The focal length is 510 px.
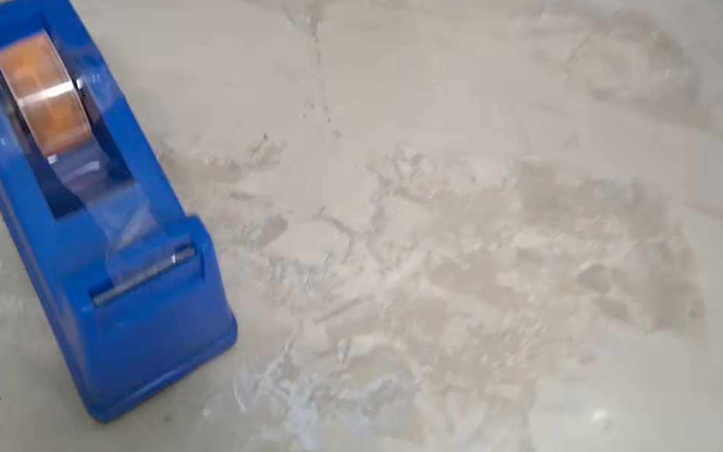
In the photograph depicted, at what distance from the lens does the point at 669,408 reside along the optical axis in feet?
0.747

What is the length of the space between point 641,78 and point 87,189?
31.9cm

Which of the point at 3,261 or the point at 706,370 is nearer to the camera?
the point at 3,261

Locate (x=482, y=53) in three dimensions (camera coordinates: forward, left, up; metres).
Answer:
(0.334, -0.066, 0.097)

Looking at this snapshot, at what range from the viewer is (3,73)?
0.146m

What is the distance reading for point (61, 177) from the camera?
0.518 ft

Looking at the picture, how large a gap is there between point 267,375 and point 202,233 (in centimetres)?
7.1

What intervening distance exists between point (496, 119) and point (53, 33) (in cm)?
22.6

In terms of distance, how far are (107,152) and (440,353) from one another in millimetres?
148

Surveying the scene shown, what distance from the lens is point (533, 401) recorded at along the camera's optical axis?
0.214 m

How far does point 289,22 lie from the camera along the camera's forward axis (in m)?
0.316

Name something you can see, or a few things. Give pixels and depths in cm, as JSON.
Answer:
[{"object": "blue tape dispenser", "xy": [81, 204], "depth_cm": 15.3}]

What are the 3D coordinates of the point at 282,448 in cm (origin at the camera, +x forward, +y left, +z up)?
(17.8, 2.9, -7.3)

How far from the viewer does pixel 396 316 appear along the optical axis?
21.9 cm

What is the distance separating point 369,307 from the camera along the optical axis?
21.8 centimetres

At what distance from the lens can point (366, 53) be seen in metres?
0.313

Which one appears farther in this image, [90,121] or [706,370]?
[706,370]
